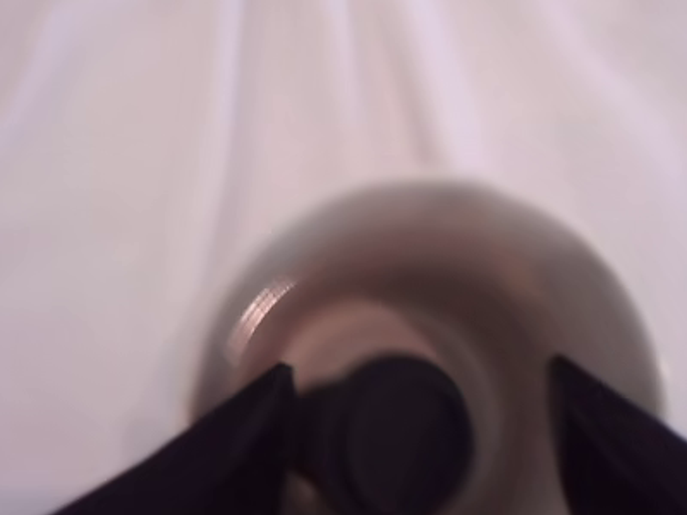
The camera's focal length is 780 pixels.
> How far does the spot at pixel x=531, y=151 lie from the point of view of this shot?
23.8 cm
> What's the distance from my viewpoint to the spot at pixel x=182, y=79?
22.5 cm
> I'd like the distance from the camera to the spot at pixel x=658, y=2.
25.7 cm
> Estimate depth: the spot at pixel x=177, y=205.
21.3 cm
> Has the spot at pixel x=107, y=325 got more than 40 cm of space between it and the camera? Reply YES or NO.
NO
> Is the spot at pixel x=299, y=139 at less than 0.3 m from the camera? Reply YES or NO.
YES
